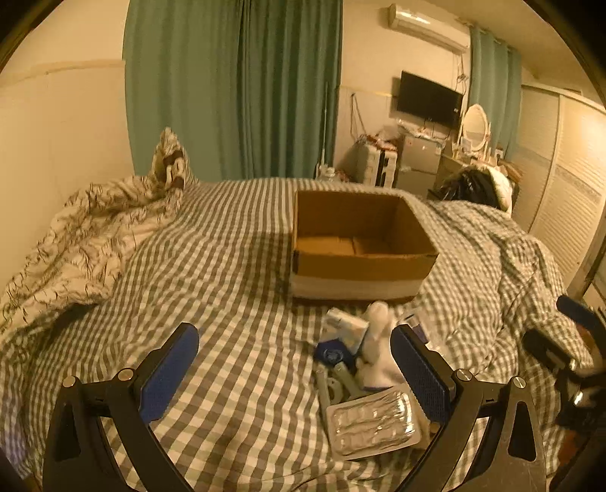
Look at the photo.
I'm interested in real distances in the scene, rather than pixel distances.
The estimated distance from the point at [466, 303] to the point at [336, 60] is seven feet.
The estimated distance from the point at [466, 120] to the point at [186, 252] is nine feet.
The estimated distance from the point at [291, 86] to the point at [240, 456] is eight feet.
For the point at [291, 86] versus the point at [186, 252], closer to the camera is the point at [186, 252].
